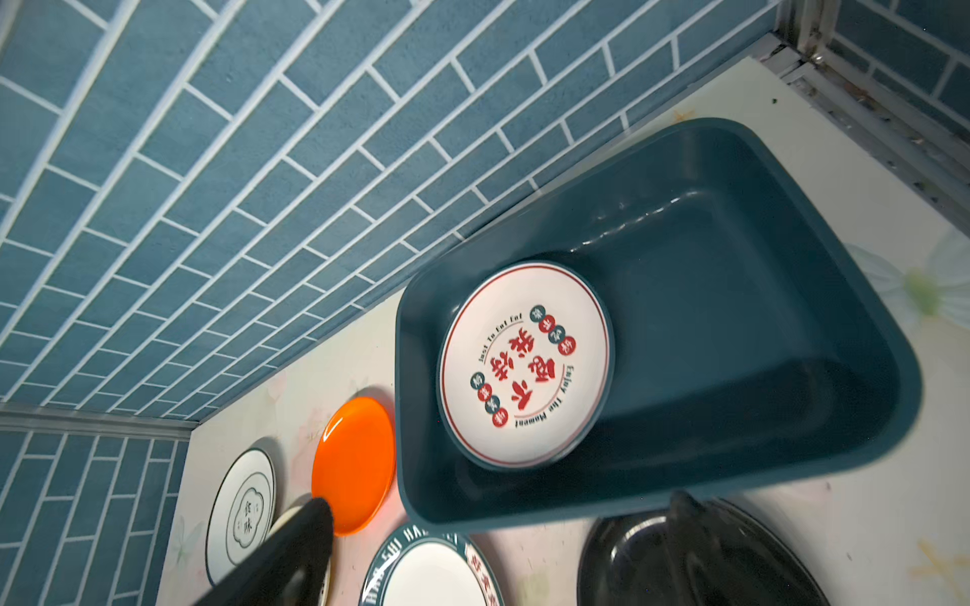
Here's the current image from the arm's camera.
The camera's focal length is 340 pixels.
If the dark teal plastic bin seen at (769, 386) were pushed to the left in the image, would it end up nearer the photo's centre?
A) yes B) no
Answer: A)
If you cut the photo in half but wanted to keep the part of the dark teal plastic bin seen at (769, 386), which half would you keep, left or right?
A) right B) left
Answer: A)
